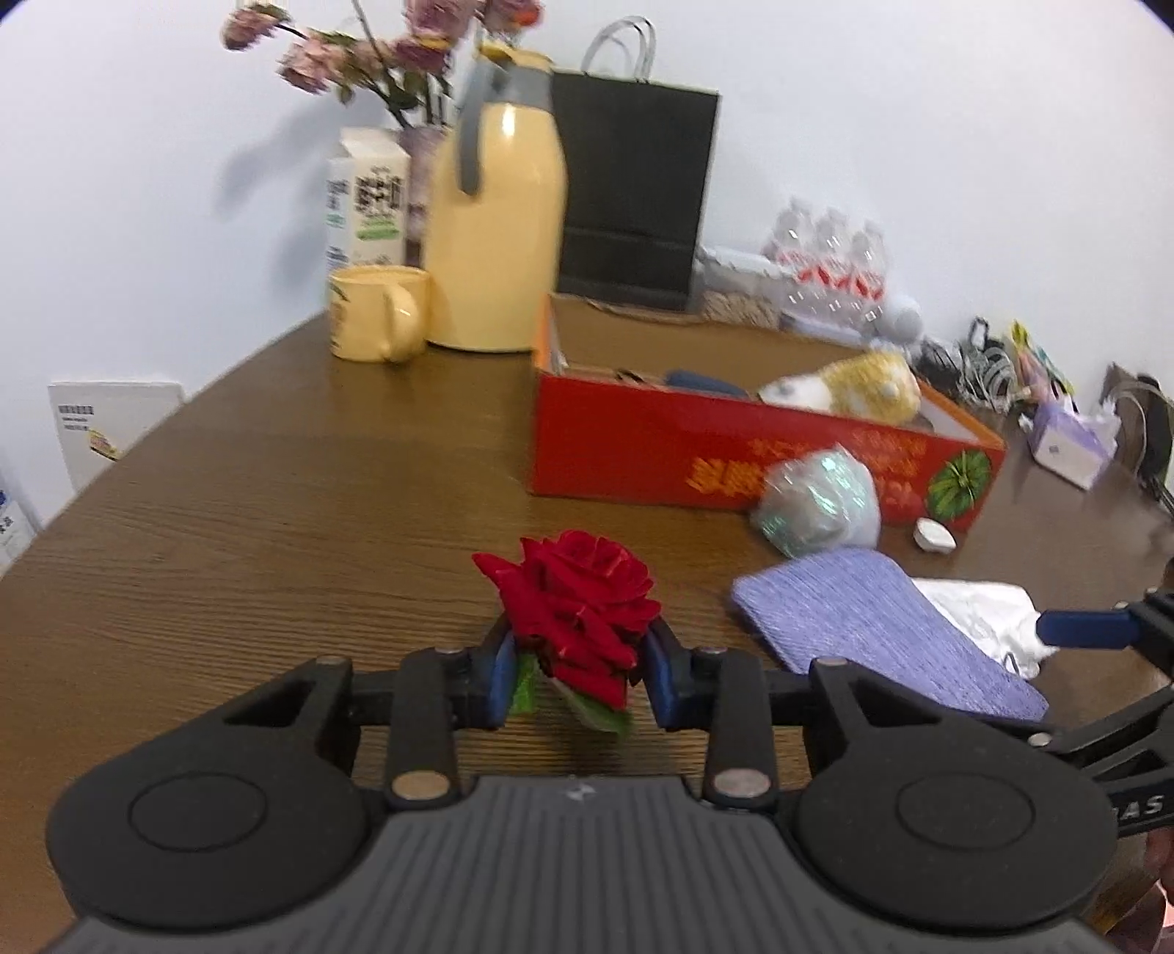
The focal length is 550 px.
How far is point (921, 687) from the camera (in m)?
0.180
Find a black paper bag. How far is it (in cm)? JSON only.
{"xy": [630, 191], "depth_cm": 57.4}
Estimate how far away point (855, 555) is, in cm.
25.0
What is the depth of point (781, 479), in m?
0.275
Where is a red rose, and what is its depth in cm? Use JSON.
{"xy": [579, 605], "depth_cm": 13.0}
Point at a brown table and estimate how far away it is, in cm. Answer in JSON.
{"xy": [293, 514], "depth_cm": 25.6}
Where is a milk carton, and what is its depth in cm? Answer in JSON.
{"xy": [366, 197], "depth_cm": 49.8}
